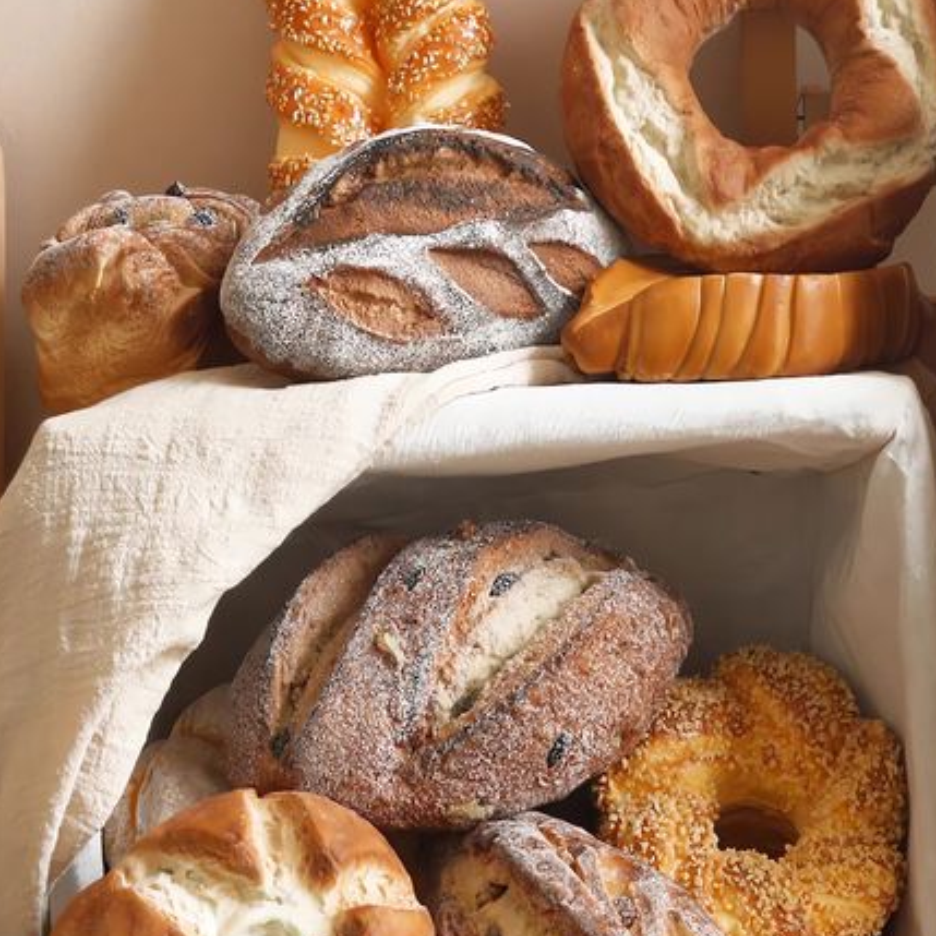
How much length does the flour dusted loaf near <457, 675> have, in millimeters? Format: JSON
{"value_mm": 218}

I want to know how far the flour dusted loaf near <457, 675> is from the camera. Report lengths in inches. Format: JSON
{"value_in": 54}

